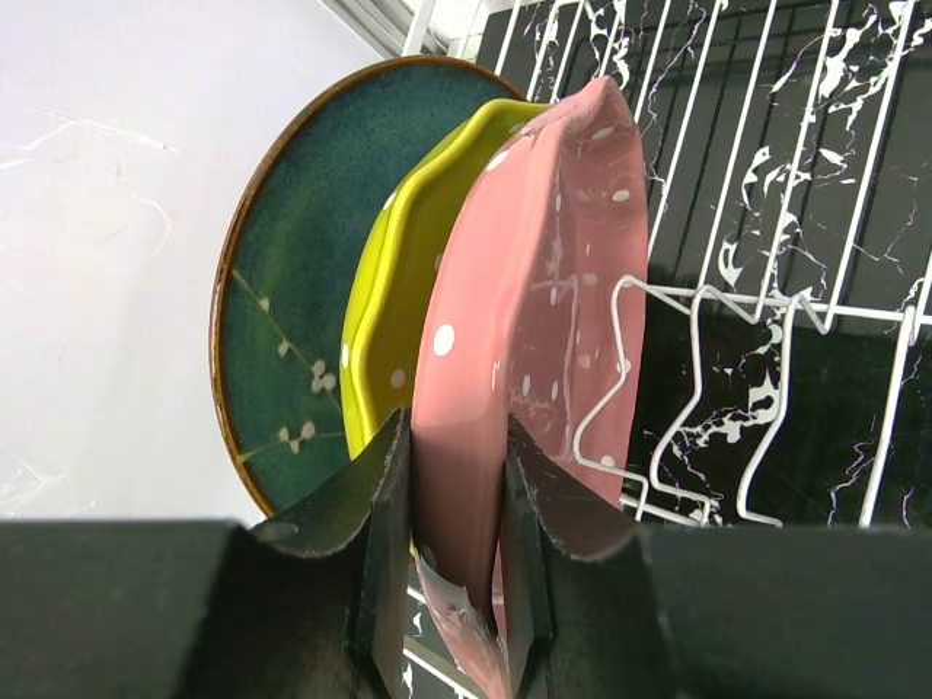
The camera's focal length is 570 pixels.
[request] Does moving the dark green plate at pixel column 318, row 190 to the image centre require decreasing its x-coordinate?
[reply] no
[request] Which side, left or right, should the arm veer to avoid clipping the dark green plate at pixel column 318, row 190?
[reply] right
